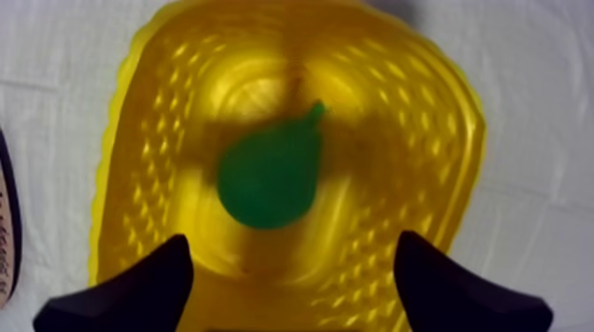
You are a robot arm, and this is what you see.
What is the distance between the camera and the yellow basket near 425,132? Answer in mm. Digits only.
196

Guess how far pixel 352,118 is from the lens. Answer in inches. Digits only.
9.6

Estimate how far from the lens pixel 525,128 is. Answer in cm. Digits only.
26.7

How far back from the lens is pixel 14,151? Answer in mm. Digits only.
216

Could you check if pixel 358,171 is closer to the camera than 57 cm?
yes

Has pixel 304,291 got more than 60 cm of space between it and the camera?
no

